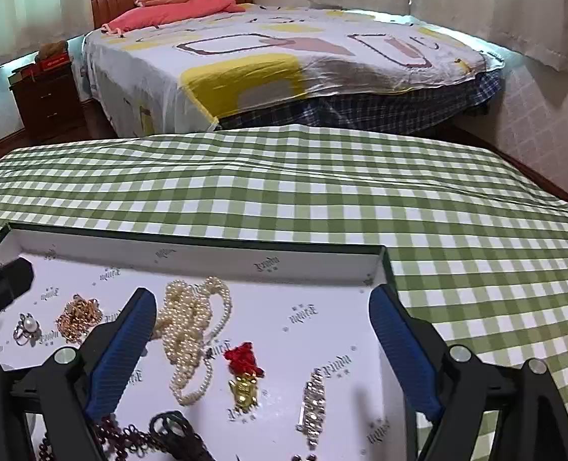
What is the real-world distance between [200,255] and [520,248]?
289 millimetres

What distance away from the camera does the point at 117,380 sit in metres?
0.08

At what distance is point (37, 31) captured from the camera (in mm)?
1252

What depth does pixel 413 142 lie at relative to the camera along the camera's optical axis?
1.339 ft

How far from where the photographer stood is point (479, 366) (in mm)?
69

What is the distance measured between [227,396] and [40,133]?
2.20 metres

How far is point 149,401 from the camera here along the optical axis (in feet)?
0.48

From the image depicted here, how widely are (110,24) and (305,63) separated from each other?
187.7 centimetres

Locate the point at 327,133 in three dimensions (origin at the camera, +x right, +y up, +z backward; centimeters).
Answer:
(6.2, 13.4, -41.1)

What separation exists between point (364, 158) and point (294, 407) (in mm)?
312

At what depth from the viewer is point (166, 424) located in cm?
13.0

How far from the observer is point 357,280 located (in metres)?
0.21

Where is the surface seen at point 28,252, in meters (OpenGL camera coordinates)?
(-0.244, -0.026, -0.220)

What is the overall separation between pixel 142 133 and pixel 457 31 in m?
1.43

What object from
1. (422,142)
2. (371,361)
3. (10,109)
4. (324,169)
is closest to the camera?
(371,361)

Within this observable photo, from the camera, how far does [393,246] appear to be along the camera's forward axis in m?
0.24

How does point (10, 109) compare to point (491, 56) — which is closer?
point (491, 56)

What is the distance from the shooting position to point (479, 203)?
27.7 centimetres

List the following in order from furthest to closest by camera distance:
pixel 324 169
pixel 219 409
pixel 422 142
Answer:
pixel 422 142 → pixel 324 169 → pixel 219 409

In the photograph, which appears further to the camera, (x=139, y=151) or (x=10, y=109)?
(x=10, y=109)

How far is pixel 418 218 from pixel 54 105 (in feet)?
7.07

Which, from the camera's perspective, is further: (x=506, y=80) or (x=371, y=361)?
(x=506, y=80)

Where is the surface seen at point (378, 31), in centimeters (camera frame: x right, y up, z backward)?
(35.4, 70.4, -89.8)
